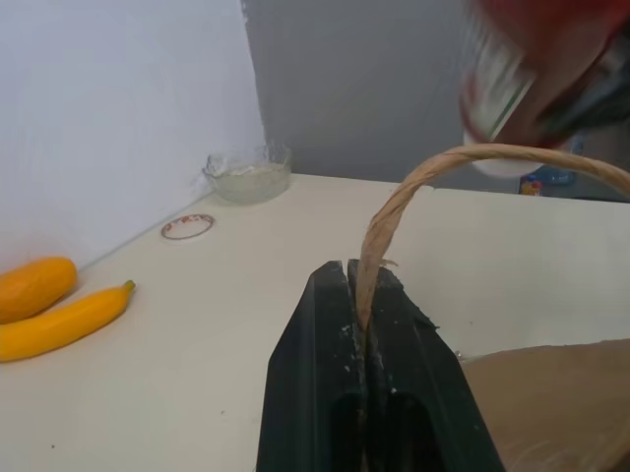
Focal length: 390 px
Depth estimate for the point at (157, 219), please. In inches, please. Just the number.
=> 26.5
Depth estimate for the point at (147, 299), please. In inches, please. Just the number.
=> 18.7
Depth estimate for the point at (31, 221), please. In inches, please. Just the number.
=> 19.8
Depth estimate for the point at (40, 241), please. In inches, please. Just the number.
=> 20.3
Depth estimate for the point at (135, 242), please. In inches, please. Just the number.
=> 24.5
Depth estimate for the point at (244, 31), please. In inches, please. Just the number.
=> 30.8
Report the point-to-point distance between the point at (244, 31) and the point at (150, 313). In inches, please. Just the number.
=> 24.1
